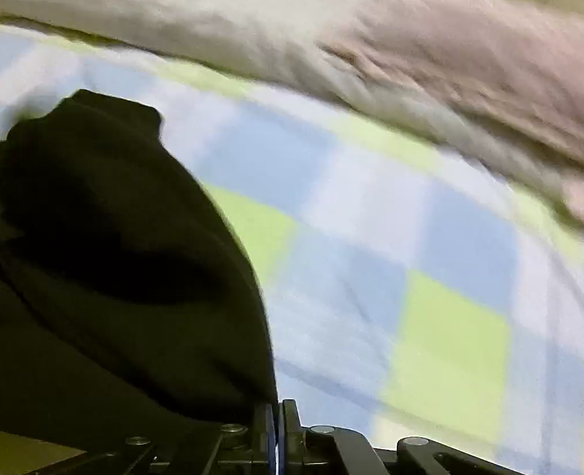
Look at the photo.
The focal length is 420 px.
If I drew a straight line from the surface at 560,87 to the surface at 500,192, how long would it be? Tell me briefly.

It comes to 8.3 in.

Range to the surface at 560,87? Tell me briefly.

I'd say 21.2 in.

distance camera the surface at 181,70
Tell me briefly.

The camera is 24.0 in from the surface at 181,70.

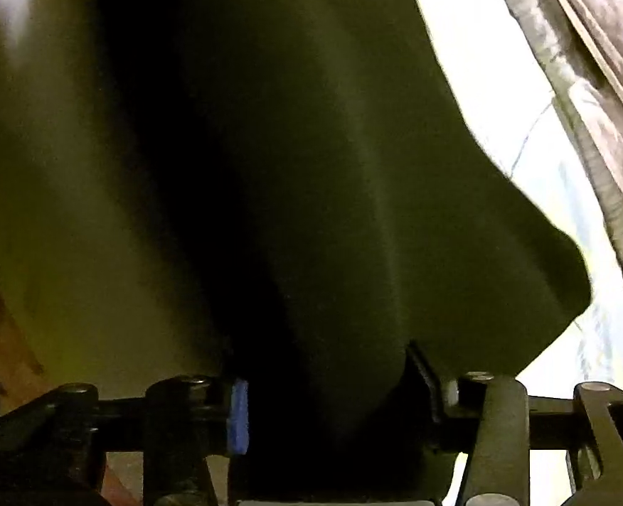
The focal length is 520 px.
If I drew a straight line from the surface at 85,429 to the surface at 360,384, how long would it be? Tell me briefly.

It comes to 2.6 in.

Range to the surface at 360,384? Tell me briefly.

I'd say 4.9 in.

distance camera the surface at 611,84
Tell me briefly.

The camera is 29.4 in from the surface at 611,84.

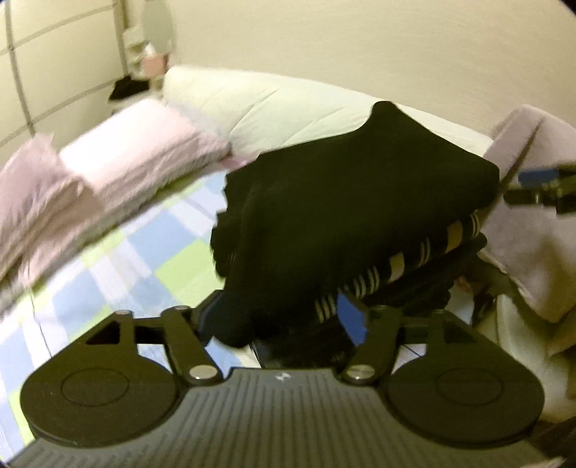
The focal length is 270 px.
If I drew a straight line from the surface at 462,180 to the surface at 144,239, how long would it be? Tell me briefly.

It comes to 27.4 in.

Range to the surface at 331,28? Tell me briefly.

I'd say 24.5 in.

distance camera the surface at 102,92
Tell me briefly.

The camera is 45.9 in from the surface at 102,92.

